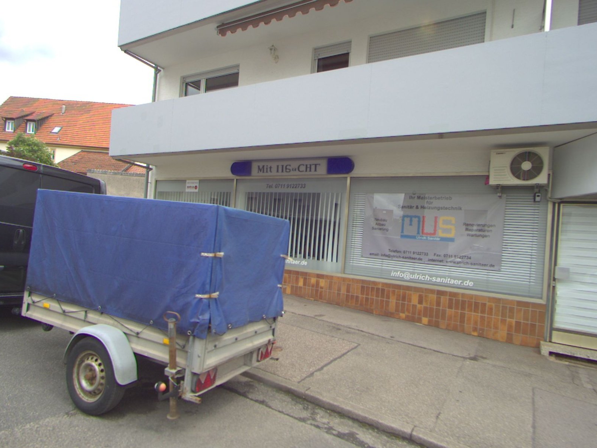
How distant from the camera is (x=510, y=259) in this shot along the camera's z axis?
6039 mm

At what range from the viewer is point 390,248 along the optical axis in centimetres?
698

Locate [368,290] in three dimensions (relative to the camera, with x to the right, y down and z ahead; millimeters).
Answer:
(1363, 1242, 7093)

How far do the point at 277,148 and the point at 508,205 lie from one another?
4.06m

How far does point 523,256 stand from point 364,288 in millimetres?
2732

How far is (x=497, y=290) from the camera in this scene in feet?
19.7

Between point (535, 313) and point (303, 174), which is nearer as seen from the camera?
point (535, 313)

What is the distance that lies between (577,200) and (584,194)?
569mm

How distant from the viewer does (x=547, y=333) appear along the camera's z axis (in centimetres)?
561

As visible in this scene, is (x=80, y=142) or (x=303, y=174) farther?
(x=80, y=142)

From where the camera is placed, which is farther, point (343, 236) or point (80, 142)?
point (80, 142)

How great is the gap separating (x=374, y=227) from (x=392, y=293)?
124 cm

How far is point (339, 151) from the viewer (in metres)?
7.03

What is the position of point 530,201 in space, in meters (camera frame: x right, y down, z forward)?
(3.71, -0.35, 5.90)

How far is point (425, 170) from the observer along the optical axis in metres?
6.73

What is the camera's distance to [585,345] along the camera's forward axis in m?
5.37

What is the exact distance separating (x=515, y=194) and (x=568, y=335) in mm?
2186

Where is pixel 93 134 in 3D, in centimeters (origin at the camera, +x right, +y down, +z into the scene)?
(-2294, -969, 4154)

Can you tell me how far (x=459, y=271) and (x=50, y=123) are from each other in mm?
49323

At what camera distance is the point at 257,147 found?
6964 mm

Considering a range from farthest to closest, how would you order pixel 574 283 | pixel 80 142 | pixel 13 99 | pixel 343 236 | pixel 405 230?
1. pixel 13 99
2. pixel 80 142
3. pixel 343 236
4. pixel 405 230
5. pixel 574 283

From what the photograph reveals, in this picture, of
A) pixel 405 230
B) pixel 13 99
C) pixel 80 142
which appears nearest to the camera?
pixel 405 230

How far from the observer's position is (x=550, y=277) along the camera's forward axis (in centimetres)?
561
